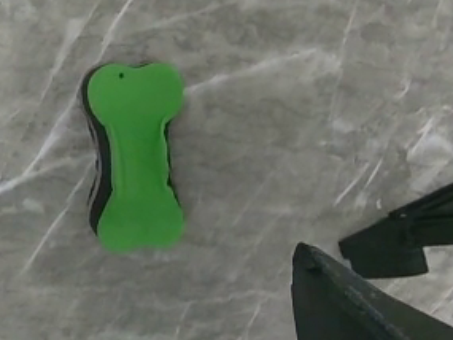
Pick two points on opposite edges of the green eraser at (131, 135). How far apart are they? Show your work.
Actual size: about 7.1 cm
Opposite edges: (131, 67), (133, 248)
Apparent size = sqrt((133 - 131)^2 + (248 - 67)^2) = 181 px
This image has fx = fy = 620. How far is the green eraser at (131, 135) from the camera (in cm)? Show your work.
Depth = focal length * actual size / apparent size = 620 * 7.1 / 181 = 24.3 cm
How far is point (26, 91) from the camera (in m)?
0.246
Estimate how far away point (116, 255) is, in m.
0.271
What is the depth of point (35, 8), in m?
0.240
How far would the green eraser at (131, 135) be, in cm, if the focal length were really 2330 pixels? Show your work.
Depth = focal length * actual size / apparent size = 2330 * 7.1 / 181 = 91.4 cm
